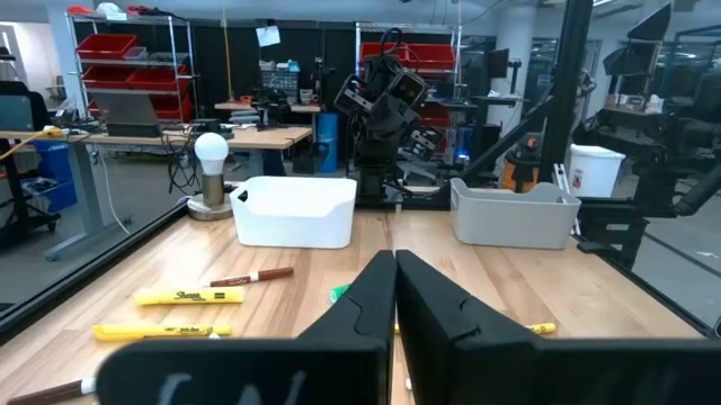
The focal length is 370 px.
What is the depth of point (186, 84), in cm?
368.0
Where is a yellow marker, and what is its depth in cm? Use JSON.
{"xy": [227, 294], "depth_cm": 43.4}
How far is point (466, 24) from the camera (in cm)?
410.1
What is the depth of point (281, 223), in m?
0.566
